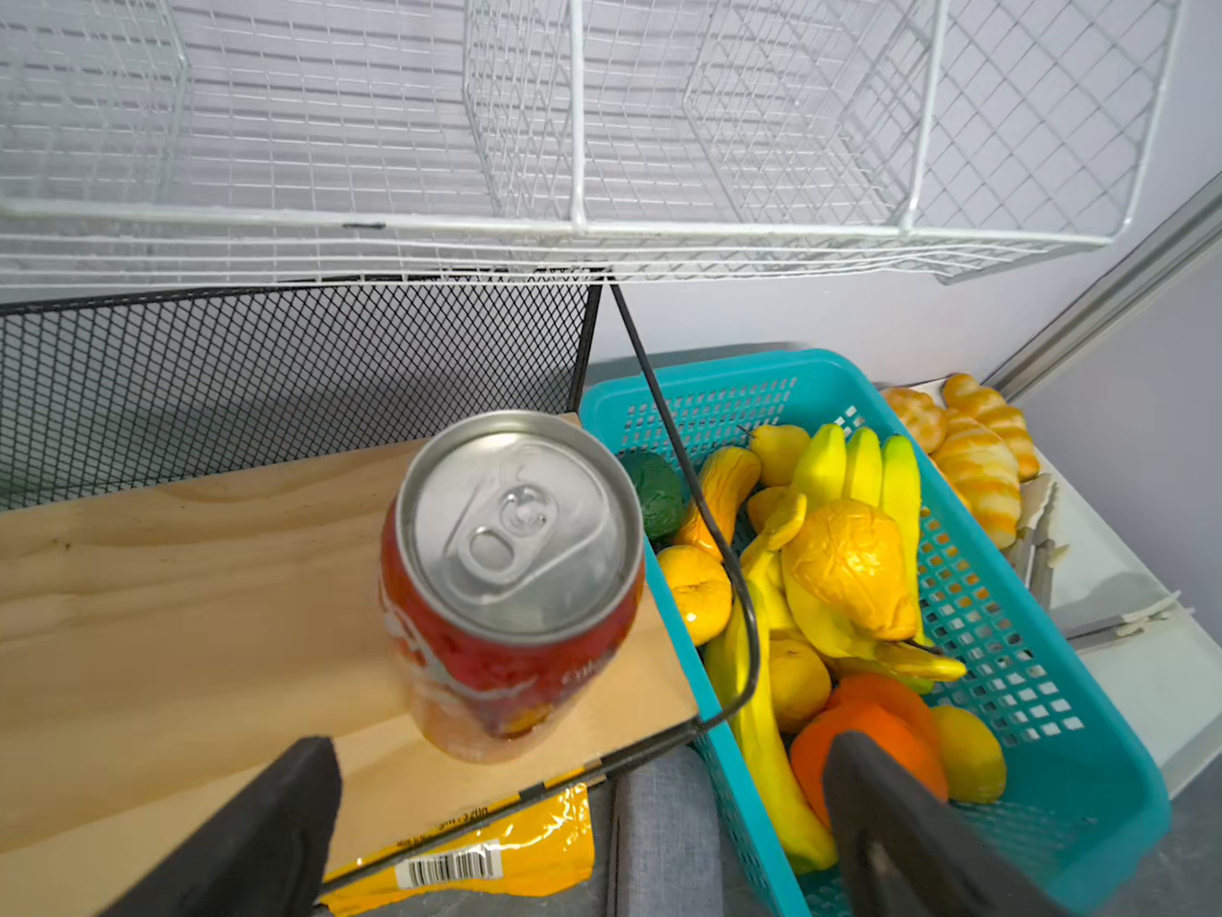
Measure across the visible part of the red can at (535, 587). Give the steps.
Physical size ~ 5.6 cm
Opposite edges: (379, 583), (641, 590)
Apparent size = sqrt((641 - 379)**2 + (590 - 583)**2) = 262 px
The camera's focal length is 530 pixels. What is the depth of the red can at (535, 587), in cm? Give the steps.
Depth = focal length * physical size / apparent size = 530 * 5.6 / 262 = 11.3 cm
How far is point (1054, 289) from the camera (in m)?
0.539
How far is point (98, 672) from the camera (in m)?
0.184
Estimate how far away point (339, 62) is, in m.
0.231
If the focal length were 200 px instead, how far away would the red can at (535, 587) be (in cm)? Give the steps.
Depth = focal length * physical size / apparent size = 200 * 5.6 / 262 = 4.3 cm
